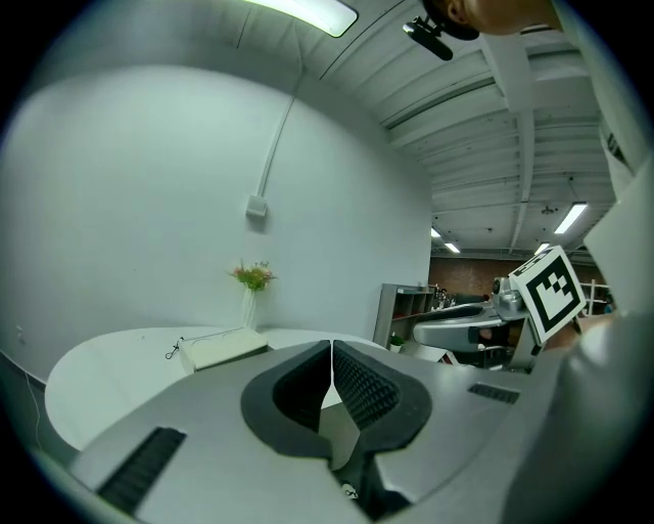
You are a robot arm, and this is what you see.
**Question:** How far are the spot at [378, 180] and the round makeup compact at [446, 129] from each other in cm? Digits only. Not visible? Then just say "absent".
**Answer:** absent

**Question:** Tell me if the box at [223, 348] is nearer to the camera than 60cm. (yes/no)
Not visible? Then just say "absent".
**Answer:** Yes.

